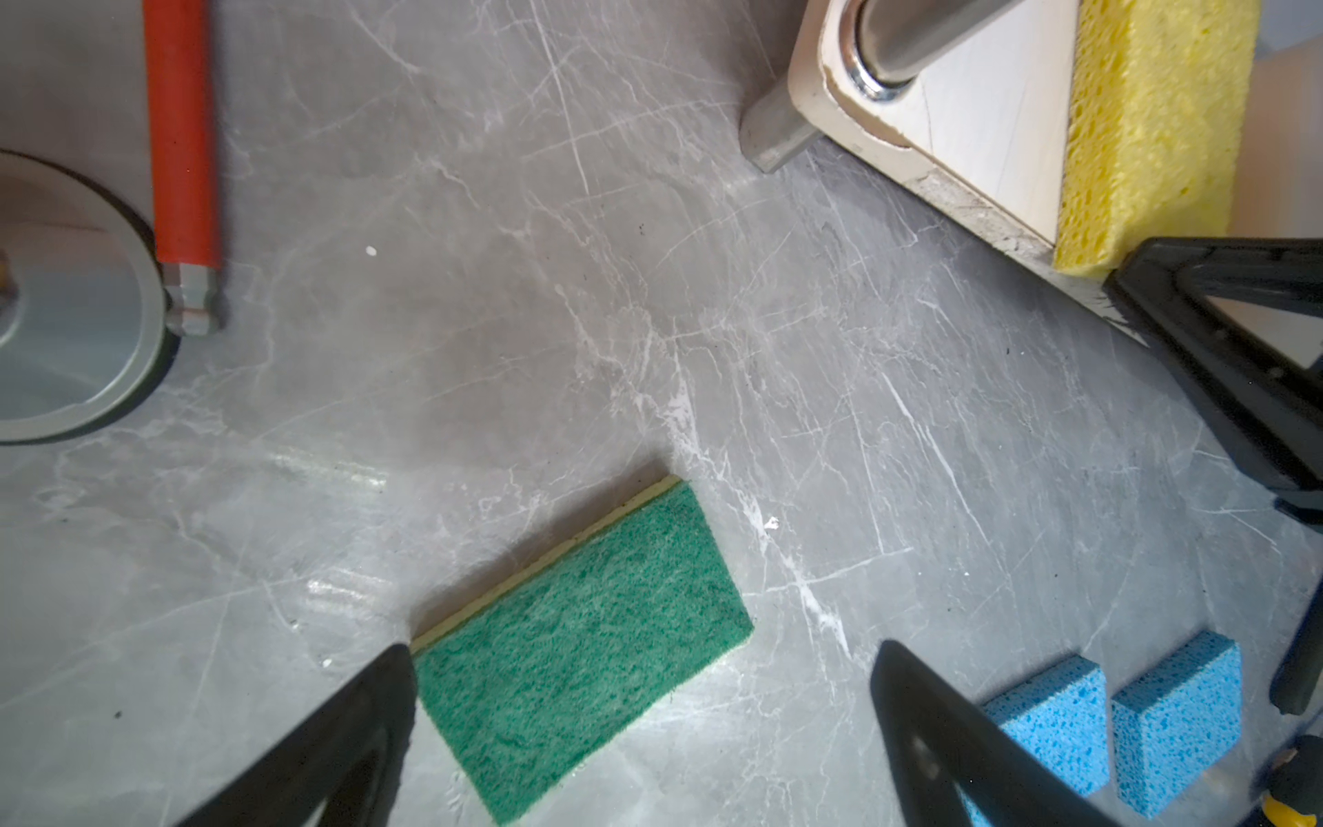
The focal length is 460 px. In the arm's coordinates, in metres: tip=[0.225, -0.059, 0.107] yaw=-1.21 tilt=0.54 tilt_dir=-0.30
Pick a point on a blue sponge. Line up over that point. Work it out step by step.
Blue sponge: pixel (1178, 710)
Where the gripper would land: (570, 542)
Gap right in the image ≈ 0.411 m
Gap up in the image ≈ -0.154 m
Image right, in the arm's axes = (cos(yaw), sin(yaw)) = (cos(-1.21), sin(-1.21)) = (0.353, -0.936)
Image up, in the arm's axes = (-sin(yaw), cos(yaw)) = (0.936, 0.353)
Move = gap right · image right + gap up · image up = 0.411 · (0.353, -0.936) + (-0.154) · (0.936, 0.353) = (0.001, -0.439) m
Target = tip + move = (0.225, -0.059) + (0.001, -0.439) = (0.226, -0.498) m
Distance to move = √(0.001² + (-0.439)²) = 0.439 m
Lined up to begin with (within 0.02 m)? 0.439 ≥ 0.02, so no
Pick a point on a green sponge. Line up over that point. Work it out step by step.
Green sponge: pixel (572, 647)
Where the gripper would land: (570, 542)
Gap right in the image ≈ -0.001 m
Gap up in the image ≈ -0.034 m
Image right, in the arm's axes = (cos(yaw), sin(yaw)) = (cos(-1.21), sin(-1.21)) = (0.353, -0.936)
Image up, in the arm's axes = (-sin(yaw), cos(yaw)) = (0.936, 0.353)
Move = gap right · image right + gap up · image up = -0.001 · (0.353, -0.936) + (-0.034) · (0.936, 0.353) = (-0.032, -0.011) m
Target = tip + move = (0.225, -0.059) + (-0.032, -0.011) = (0.193, -0.070) m
Distance to move = √((-0.032)² + (-0.011)²) = 0.034 m
Lined up to begin with (within 0.02 m)? 0.034 ≥ 0.02, so no
